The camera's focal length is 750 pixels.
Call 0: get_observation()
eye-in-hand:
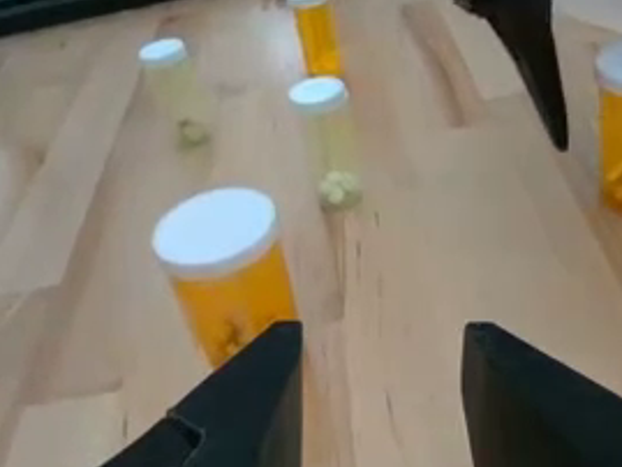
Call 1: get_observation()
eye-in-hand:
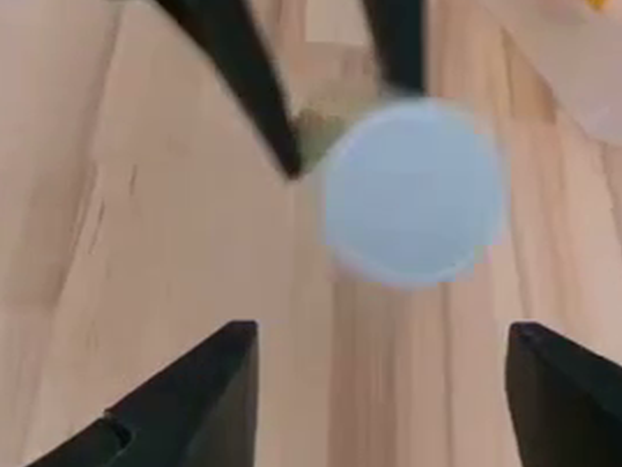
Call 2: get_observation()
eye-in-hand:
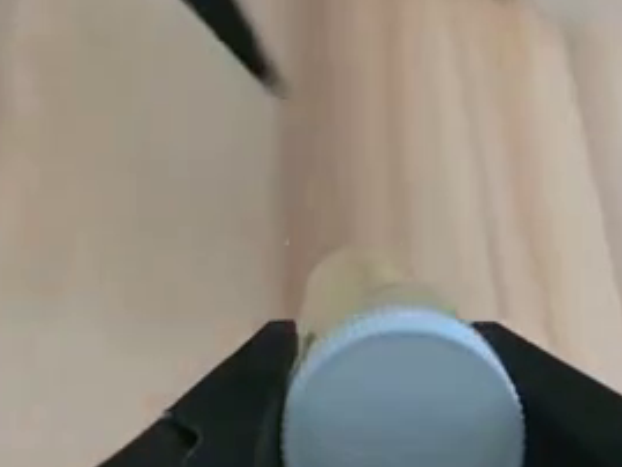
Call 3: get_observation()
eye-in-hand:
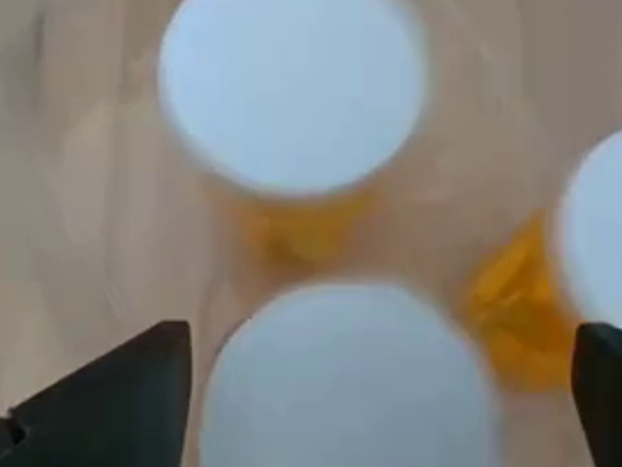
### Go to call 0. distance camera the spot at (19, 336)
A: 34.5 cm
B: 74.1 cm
A

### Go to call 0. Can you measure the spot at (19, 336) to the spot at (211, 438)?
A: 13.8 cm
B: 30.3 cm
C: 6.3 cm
B

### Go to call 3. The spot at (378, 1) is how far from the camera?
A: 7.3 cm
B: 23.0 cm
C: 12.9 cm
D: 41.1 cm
C

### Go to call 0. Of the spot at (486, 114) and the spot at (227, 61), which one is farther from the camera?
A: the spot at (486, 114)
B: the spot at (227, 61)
B

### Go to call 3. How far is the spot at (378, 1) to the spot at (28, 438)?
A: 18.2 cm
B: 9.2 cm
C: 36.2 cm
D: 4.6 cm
B

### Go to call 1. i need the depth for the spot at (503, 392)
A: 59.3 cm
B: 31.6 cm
B

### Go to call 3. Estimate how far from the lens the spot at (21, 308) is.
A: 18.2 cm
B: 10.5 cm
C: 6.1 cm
A

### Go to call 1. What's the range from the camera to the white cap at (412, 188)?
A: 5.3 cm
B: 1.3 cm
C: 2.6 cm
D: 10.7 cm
D

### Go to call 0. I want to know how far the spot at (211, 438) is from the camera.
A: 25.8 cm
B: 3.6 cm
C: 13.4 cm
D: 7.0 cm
D

